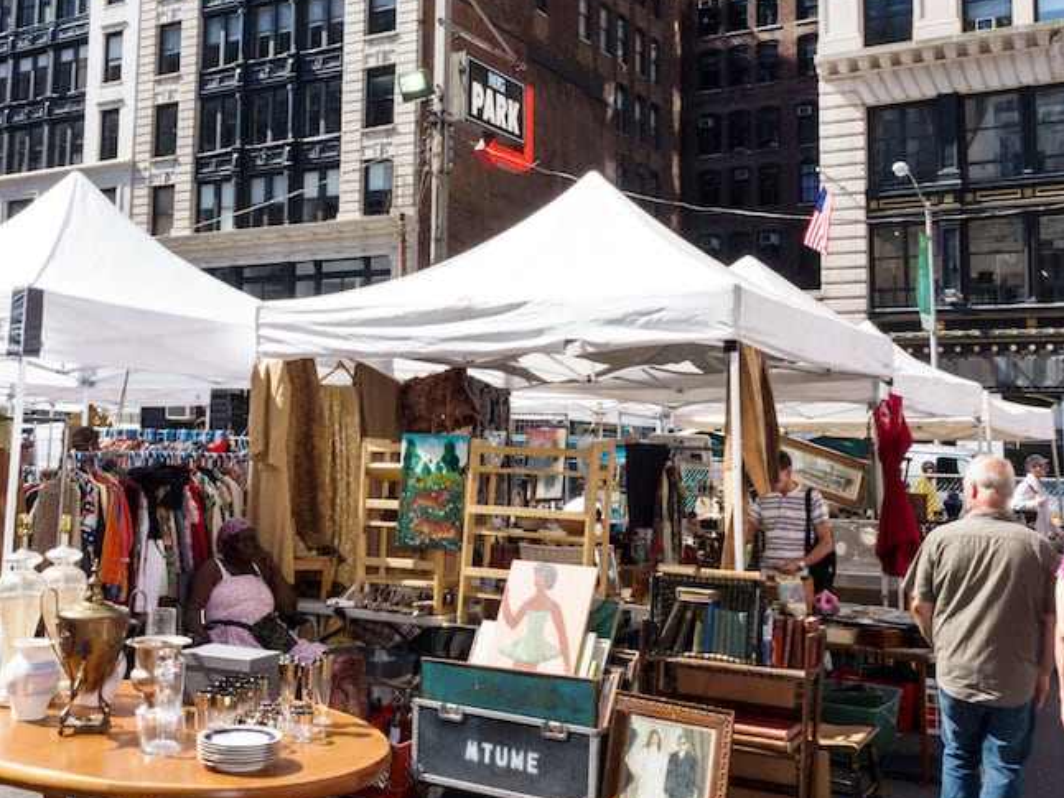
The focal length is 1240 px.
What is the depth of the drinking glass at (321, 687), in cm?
516.8
